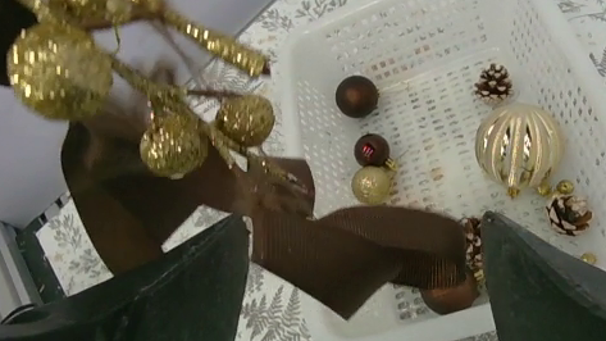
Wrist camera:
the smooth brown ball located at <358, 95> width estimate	0.046m
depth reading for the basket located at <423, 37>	0.555m
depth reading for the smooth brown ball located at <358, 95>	0.542m
